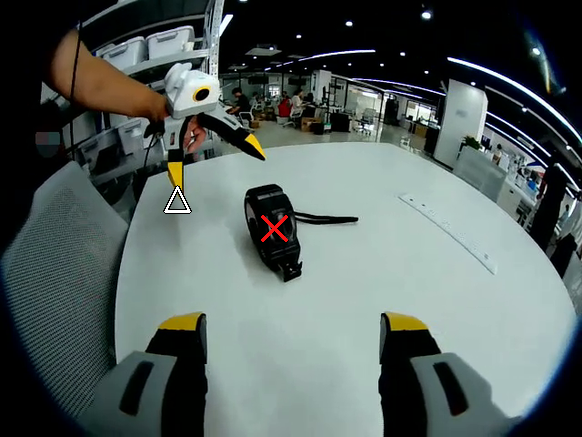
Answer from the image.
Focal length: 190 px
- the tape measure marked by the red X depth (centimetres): 20
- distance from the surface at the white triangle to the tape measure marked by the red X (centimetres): 28
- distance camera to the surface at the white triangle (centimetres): 36
